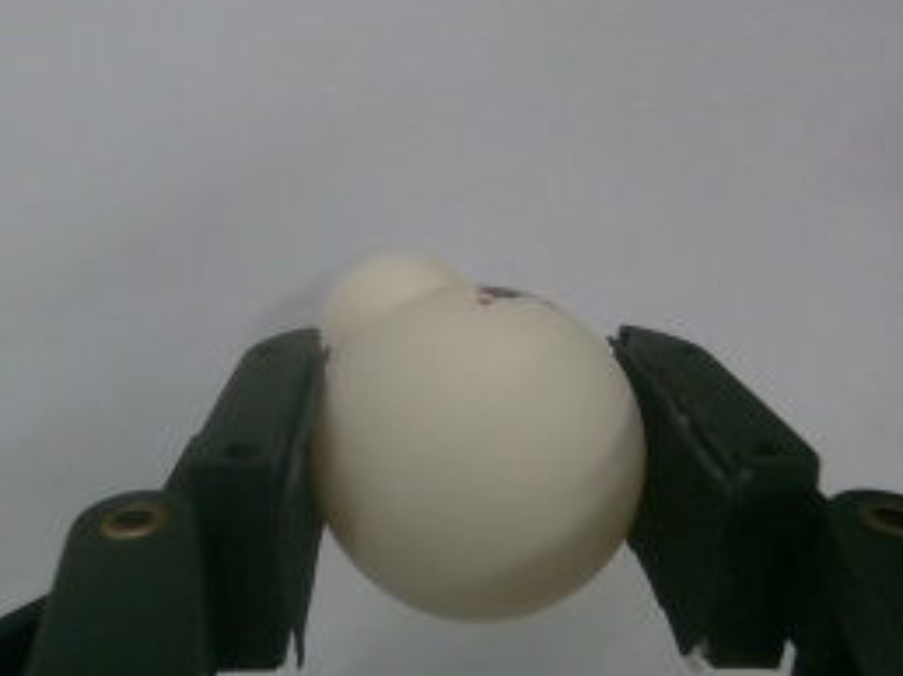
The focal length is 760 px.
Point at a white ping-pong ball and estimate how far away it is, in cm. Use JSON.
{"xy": [477, 450], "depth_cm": 7.0}
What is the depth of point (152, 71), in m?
0.255
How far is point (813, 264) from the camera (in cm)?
24.7
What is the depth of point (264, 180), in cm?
23.5
